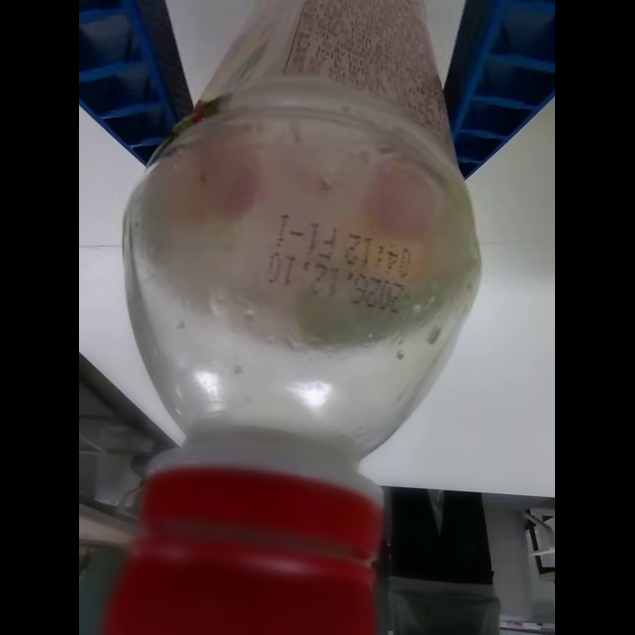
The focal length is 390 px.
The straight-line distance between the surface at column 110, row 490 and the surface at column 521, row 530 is 2.6 metres.
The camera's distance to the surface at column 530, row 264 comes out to 0.3 metres.
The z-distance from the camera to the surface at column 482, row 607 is 1.5 metres.
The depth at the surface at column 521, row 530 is 2.3 metres.
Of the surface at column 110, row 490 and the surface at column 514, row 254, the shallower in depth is the surface at column 514, row 254.
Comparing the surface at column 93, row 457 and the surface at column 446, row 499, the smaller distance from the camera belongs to the surface at column 446, row 499.
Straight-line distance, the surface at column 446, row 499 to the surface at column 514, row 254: 1.7 metres.
